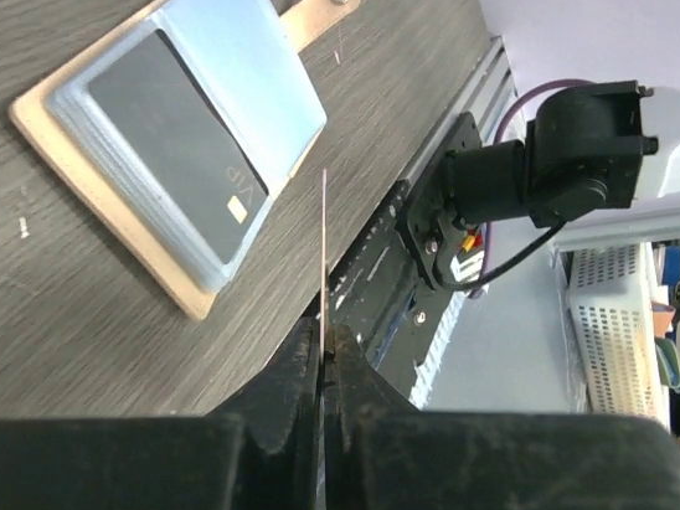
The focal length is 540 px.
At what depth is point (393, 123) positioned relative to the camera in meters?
0.404

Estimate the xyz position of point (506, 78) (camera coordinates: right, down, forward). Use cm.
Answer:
(20.8, -21.9, 67.6)

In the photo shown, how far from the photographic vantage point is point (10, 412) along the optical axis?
16.2 centimetres

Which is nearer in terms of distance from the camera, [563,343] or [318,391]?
[318,391]

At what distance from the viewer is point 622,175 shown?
0.362 meters

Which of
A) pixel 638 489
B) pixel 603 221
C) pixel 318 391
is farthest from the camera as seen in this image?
pixel 603 221

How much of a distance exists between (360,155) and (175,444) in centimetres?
33.5

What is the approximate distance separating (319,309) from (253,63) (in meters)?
0.132

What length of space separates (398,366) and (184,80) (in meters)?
0.228

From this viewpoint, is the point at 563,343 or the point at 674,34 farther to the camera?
the point at 563,343

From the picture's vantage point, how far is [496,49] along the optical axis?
658 millimetres

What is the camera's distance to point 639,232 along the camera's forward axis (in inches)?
28.27

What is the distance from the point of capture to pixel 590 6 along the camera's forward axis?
2.016ft

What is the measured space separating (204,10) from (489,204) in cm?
26.8

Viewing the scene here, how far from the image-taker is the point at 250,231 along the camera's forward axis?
0.791 feet

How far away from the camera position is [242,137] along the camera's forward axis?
0.812ft

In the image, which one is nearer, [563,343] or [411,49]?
[411,49]

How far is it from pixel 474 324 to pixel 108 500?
0.481 m

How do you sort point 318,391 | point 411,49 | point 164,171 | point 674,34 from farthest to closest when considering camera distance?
point 674,34
point 411,49
point 164,171
point 318,391

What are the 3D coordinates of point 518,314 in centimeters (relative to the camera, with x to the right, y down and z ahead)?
(19.9, 6.7, 60.1)

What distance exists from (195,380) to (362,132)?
21.1cm

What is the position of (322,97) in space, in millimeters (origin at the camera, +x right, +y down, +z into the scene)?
(-11, -95, 328)

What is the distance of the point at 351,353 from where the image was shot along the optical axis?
114 mm
